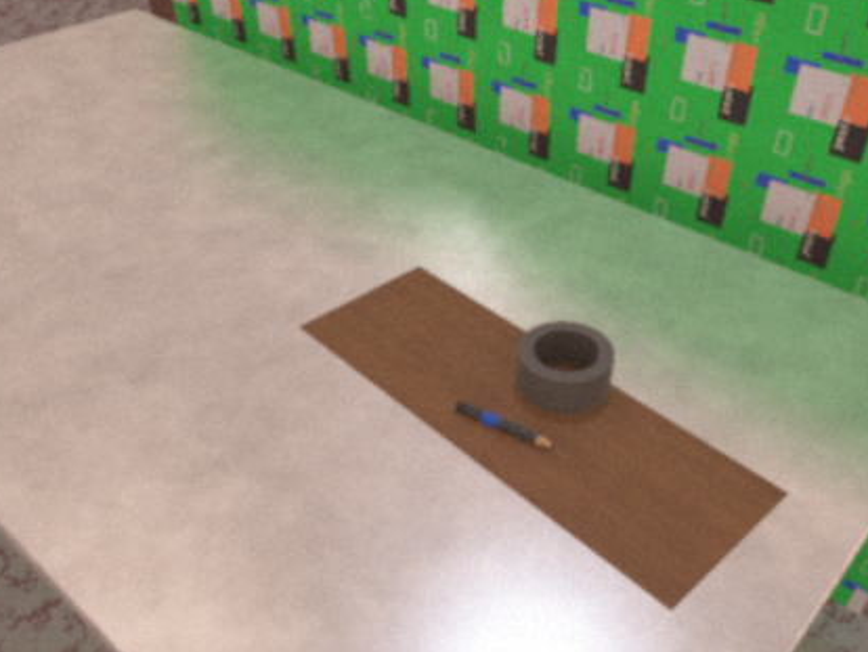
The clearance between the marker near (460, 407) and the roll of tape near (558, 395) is 4.4 cm.
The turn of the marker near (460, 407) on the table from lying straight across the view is 33°.
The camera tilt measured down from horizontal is 38°.
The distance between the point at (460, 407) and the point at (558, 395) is 11.0 cm.
